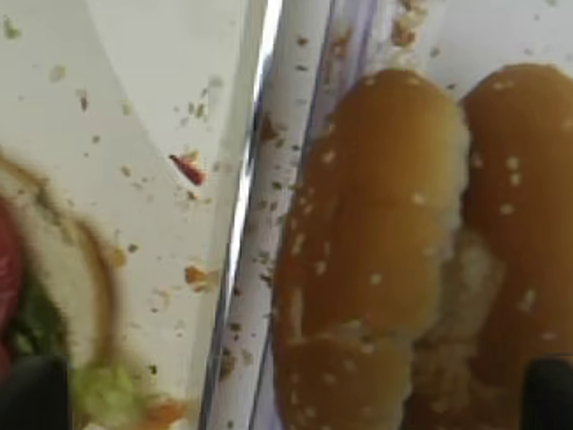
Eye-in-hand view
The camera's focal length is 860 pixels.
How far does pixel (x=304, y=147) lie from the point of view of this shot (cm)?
Approximately 22.8 cm.

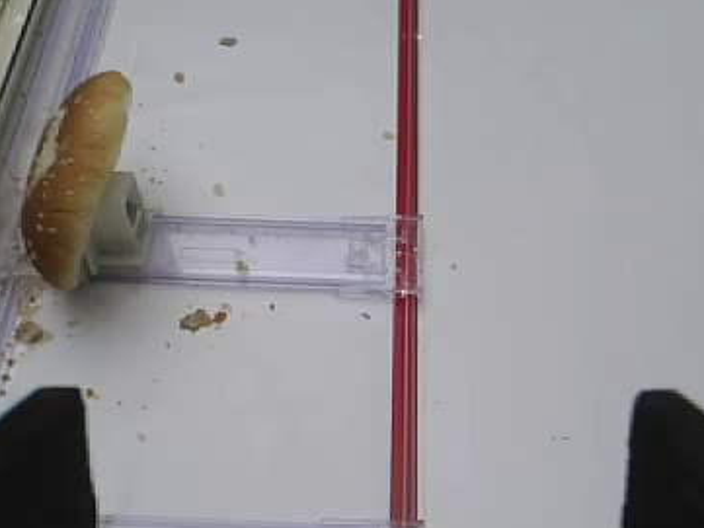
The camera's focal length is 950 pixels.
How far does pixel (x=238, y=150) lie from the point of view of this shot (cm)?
Approximately 44.4 cm.

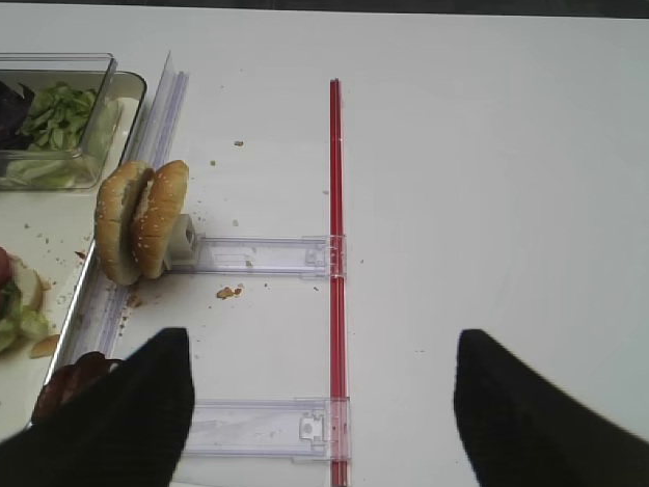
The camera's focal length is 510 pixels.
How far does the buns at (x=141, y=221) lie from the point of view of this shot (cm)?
Approximately 33.5 cm.

